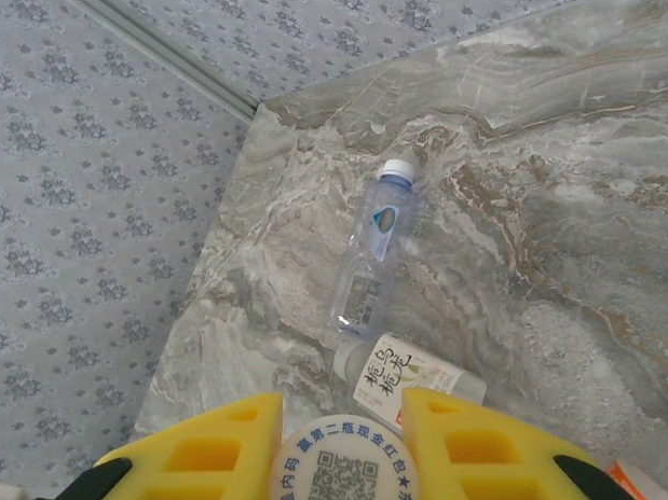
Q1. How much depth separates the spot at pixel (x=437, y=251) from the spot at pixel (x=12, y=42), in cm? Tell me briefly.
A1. It's 19.1 cm deeper.

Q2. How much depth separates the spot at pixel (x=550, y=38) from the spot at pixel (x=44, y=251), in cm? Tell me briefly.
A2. It's 23.6 cm deeper.

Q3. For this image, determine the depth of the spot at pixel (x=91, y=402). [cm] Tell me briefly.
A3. Maybe 69.3 cm.

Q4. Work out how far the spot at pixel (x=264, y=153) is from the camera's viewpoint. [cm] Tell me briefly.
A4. Looks like 70.4 cm.

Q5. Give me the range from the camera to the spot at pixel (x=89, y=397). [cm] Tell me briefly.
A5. Estimated at 68.9 cm.

